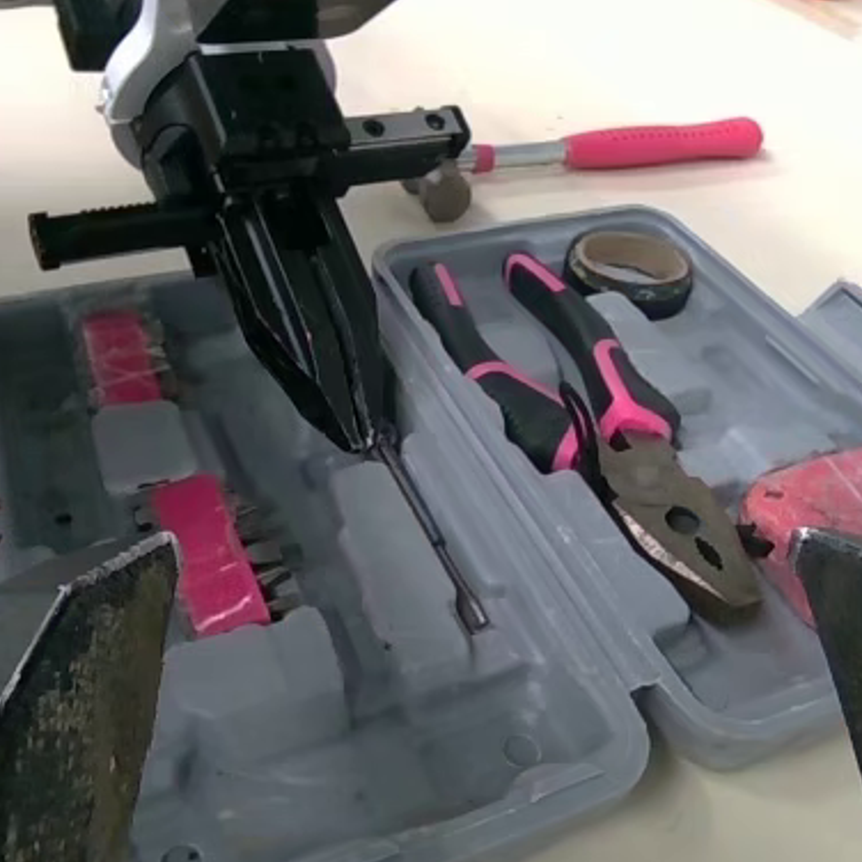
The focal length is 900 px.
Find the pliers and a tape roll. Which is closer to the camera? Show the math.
Pliers: pixel (665, 512), depth ≈ 22.0 cm
Tape roll: pixel (631, 264), depth ≈ 29.9 cm
Comparison: 22.0 < 29.9
Answer: pliers
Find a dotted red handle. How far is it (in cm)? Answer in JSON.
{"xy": [645, 145], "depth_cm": 37.8}
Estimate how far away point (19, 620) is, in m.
0.071
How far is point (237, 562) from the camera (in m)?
0.200
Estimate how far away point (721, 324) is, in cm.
28.5
